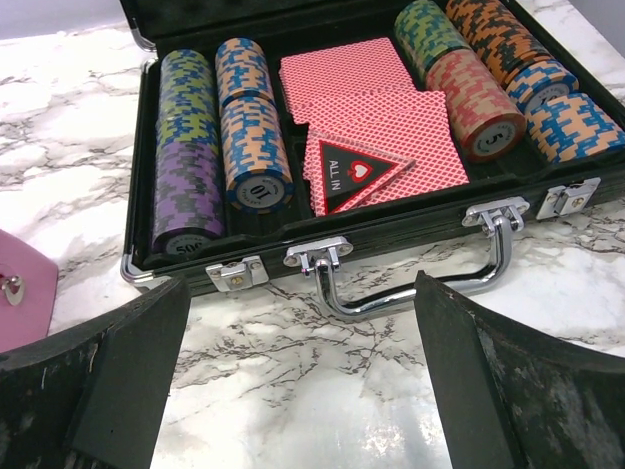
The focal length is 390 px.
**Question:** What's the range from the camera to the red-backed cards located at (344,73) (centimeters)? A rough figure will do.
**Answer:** It's roughly 29 centimeters from the lens.

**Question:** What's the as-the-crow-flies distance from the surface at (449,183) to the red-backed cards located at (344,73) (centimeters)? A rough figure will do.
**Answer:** approx 13 centimeters

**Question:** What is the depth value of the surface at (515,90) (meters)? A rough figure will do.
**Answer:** It's roughly 0.25 meters from the lens.

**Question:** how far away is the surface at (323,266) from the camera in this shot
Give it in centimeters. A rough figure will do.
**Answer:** Approximately 20 centimeters.

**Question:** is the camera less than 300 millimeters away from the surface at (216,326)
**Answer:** yes

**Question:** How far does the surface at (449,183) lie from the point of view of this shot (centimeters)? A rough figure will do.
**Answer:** Looks like 23 centimeters.

